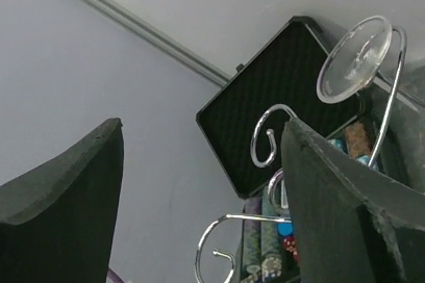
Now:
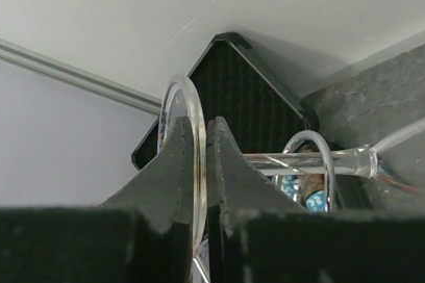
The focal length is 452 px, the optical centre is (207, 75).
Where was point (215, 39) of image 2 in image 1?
[292, 19]
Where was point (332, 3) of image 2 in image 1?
[403, 1]
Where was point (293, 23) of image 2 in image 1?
[364, 15]
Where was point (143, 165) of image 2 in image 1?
[205, 126]
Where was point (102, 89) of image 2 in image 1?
[179, 55]
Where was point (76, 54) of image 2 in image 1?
[165, 18]
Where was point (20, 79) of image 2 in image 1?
[113, 32]
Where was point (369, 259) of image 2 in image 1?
on the gripper
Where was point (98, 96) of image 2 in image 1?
[174, 60]
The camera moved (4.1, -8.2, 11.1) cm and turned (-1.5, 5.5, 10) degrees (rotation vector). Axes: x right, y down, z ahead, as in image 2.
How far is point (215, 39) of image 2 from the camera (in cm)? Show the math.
Match in image 1: (292, 19)
Lens distortion: small
Corrected for the turn = (292, 19) rotated by (1.5, -5.5, -10) degrees = (236, -2)
Disparity in y = -2 − 39 = -41 px
Pixels from centre = -2 − 75 = -77 px
Depth = (focal length × move down − pixels from centre × move ahead) ÷ disparity = (452 × (-8.2) − (-77) × 11.1) ÷ (-41) = (-3706.4 − (-854.7)) ÷ (-41) = -2851.7 ÷ (-41) = 69.6 cm
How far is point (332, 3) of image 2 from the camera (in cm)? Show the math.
Match in image 1: (403, 1)
Lens distortion: small
Corrected for the turn = (403, 1) rotated by (1.5, -5.5, -10) degrees = (338, -37)
Disparity in y = -37 − 3 = -40 px
Pixels from centre = -37 − 75 = -112 px
Depth = (focal length × move down − pixels from centre × move ahead) ÷ disparity = (452 × (-8.2) − (-112) × 11.1) ÷ (-40) = (-3706.4 − (-1243.2)) ÷ (-40) = -2463.2 ÷ (-40) = 61.6 cm
